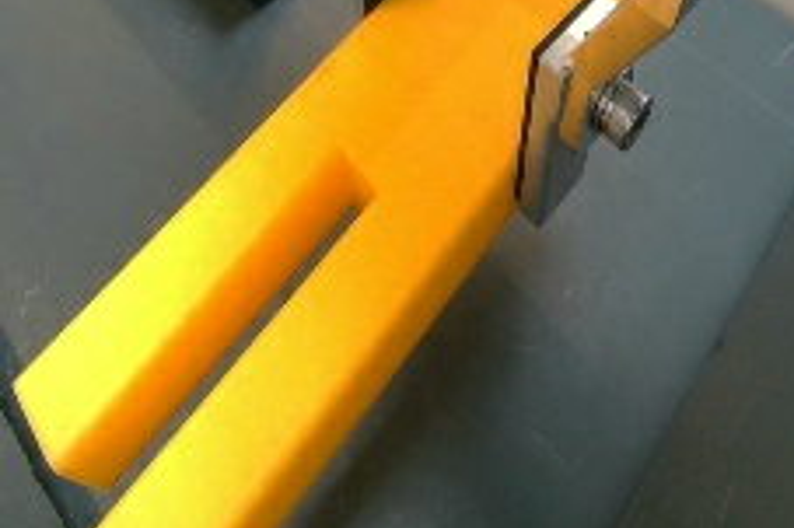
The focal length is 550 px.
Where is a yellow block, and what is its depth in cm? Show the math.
Pixel: (414, 124)
Edge pixels: (203, 187), (413, 344)
Apparent size = √((413 - 203)² + (344 - 187)²) = 262 px
True size ≈ 6.0 cm
Distance from the camera = focal length × true size / apparent size = 550 × 6.0 / 262 = 12.6 cm
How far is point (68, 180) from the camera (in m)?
0.207
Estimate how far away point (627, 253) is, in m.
0.192
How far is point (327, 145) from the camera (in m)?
0.138
